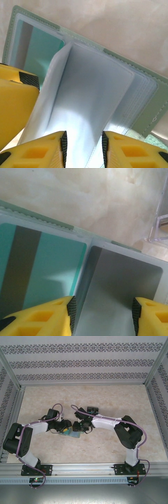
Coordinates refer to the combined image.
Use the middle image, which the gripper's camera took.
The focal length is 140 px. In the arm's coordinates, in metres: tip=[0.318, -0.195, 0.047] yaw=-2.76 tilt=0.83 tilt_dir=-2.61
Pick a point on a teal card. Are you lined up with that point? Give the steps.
Teal card: pixel (46, 262)
Spot straight below the gripper: (94, 297)
Gap right in the picture ≈ -0.025 m
Gap up in the picture ≈ 0.032 m
Picture right, in the arm's axes = (cos(yaw), sin(yaw)) = (cos(-2.76), sin(-2.76)) = (-0.928, -0.372)
Picture up, in the arm's axes = (-sin(yaw), cos(yaw)) = (0.372, -0.928)
Move = gap right × picture right + gap up × picture up = -0.025 × (-0.928, -0.372) + 0.032 × (0.372, -0.928) = (0.035, -0.020) m
New position = tip + move = (0.318, -0.195) + (0.035, -0.020) = (0.353, -0.215) m
Length of the move = √(0.035² + (-0.020)²) = 0.040 m
Lined up (within 0.02 m)? 0.040 ≥ 0.02, so no
